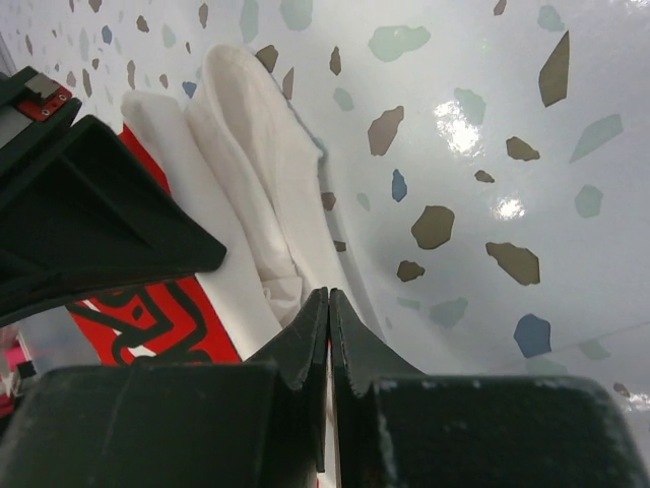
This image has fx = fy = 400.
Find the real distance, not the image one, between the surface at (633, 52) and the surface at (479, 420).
11.2 centimeters
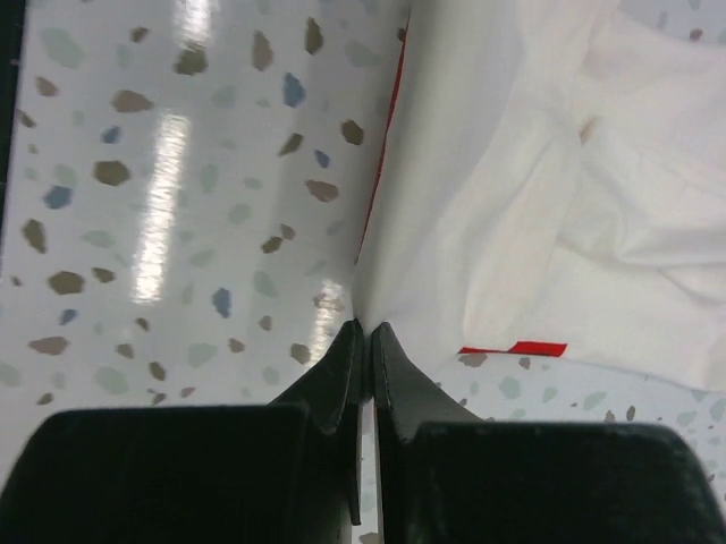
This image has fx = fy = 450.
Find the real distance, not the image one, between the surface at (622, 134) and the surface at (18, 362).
40.3 centimeters
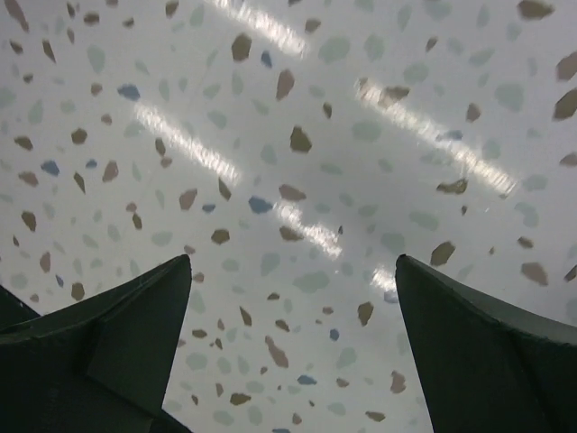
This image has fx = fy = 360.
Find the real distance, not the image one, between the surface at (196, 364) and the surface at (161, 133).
20.0 centimeters
